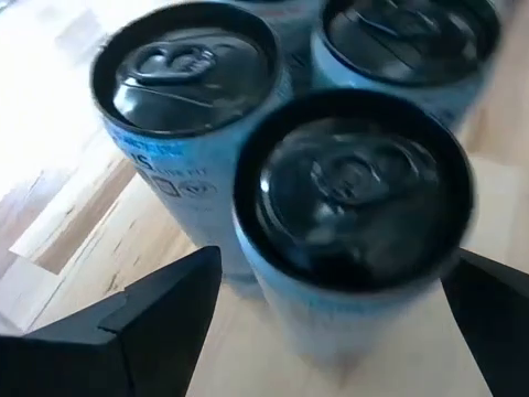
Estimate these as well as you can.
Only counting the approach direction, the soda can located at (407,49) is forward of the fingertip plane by 1.3 cm.
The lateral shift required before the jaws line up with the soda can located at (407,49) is 1.9 cm to the right.
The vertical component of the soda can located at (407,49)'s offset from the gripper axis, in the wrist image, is 6.1 cm up.
